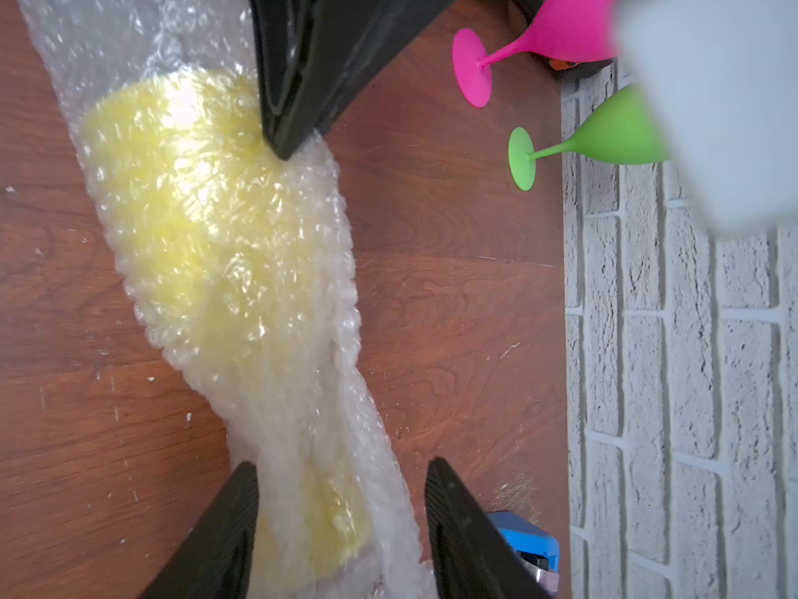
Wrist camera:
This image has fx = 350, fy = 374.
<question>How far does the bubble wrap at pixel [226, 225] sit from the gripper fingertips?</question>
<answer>8.3 cm.</answer>
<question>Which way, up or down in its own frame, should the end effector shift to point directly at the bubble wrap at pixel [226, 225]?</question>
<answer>Up.</answer>
